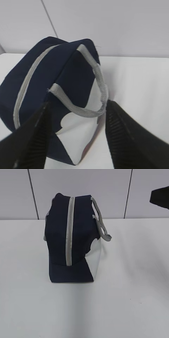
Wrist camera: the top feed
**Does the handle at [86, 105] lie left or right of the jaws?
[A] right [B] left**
A

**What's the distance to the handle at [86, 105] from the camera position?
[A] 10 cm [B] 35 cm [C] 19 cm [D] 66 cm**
B

